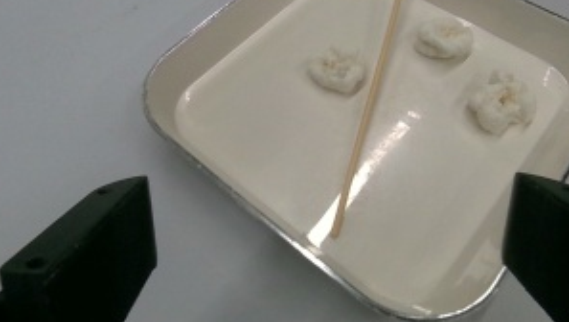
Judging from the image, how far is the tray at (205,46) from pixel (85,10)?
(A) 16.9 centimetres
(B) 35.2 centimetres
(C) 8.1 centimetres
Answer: (C) 8.1 centimetres
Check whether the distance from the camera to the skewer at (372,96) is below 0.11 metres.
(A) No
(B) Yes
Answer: (A) No
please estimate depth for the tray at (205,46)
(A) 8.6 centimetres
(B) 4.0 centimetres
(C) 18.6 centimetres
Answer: (C) 18.6 centimetres
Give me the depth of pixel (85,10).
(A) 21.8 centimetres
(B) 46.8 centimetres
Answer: (A) 21.8 centimetres
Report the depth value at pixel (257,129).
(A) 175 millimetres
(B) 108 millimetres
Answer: (A) 175 millimetres
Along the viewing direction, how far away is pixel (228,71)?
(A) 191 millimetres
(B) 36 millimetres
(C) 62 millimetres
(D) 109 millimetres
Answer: (A) 191 millimetres
